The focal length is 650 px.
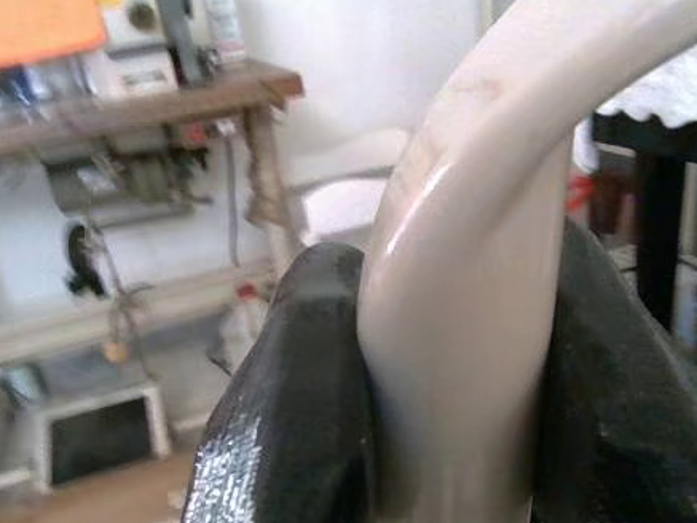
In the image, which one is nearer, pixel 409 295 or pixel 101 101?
pixel 409 295

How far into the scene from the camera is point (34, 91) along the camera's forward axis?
1168mm

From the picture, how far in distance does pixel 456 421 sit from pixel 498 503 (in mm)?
15

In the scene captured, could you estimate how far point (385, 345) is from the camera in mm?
65

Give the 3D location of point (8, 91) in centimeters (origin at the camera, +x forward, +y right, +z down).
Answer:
(115.4, -59.1, -29.5)

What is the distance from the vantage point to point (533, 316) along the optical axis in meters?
0.062

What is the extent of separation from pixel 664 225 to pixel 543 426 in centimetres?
93.3

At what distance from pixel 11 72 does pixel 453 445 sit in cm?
124.4

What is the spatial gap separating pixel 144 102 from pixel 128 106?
0.026 metres

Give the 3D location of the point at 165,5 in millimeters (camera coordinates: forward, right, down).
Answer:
(1075, -298, -416)

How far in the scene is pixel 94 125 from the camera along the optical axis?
99.2 centimetres

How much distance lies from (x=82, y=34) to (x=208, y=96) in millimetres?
227

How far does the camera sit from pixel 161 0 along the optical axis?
1.067 metres

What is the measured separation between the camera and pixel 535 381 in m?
0.065

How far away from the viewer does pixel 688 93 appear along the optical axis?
2.472 ft

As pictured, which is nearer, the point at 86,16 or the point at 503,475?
the point at 503,475

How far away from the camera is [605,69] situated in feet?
0.282

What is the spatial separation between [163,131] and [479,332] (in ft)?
3.769

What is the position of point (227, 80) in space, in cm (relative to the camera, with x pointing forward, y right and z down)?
(109.7, -20.2, -30.2)

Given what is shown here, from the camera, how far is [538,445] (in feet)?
0.230
